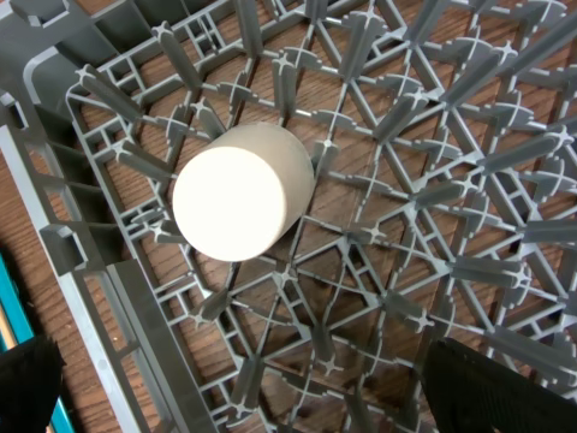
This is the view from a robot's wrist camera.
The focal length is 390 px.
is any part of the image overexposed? yes, the round white face is blown out
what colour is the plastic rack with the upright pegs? The rack is grey.
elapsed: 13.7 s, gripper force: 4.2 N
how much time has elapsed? 13.7 s
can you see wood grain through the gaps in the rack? yes, it's visible
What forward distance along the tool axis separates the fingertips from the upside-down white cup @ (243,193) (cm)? Approximately 9.9 cm
